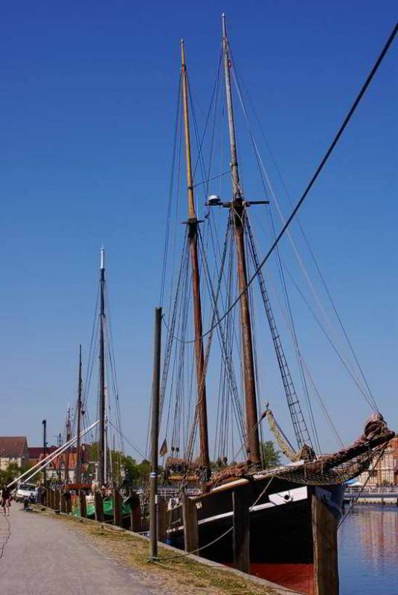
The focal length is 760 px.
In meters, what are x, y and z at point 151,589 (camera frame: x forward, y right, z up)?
(13.84, -0.87, -5.32)

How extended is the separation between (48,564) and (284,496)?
10324mm

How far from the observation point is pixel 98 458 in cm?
5072

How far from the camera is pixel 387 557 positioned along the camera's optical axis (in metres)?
44.4

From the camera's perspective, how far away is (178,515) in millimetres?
31703

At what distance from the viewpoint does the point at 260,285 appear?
1310 inches

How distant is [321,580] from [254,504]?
12.6m

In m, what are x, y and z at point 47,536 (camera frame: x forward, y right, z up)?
(24.97, -4.98, -7.85)

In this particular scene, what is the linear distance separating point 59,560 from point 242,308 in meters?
16.6

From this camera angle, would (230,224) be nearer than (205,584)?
No

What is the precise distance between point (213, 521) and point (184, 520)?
7.33 m

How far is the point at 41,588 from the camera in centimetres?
1335

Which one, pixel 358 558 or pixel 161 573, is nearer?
pixel 161 573

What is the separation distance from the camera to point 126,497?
44688mm

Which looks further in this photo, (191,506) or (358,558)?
(358,558)

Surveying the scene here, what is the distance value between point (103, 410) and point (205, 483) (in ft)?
73.4

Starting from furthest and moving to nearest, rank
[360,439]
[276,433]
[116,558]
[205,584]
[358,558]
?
[358,558] > [276,433] > [360,439] > [116,558] > [205,584]

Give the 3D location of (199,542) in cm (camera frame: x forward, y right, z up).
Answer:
(2738, 3, -883)

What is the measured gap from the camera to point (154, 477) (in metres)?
18.9

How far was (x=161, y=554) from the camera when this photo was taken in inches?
771

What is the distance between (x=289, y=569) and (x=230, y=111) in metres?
21.3

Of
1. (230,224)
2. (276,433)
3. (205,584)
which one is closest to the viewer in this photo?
(205,584)

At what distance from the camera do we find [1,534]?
85.0 ft
